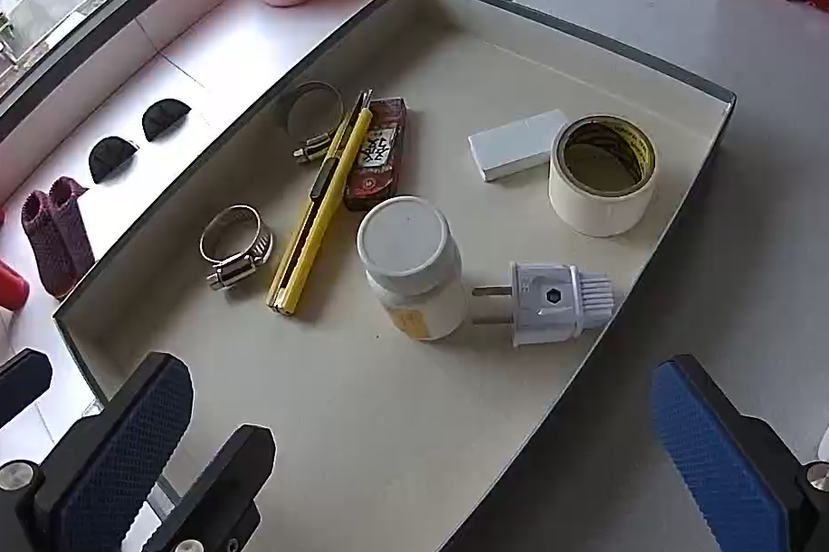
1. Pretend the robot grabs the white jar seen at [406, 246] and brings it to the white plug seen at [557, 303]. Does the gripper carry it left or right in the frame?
right
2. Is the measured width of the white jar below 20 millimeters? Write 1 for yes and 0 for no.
0
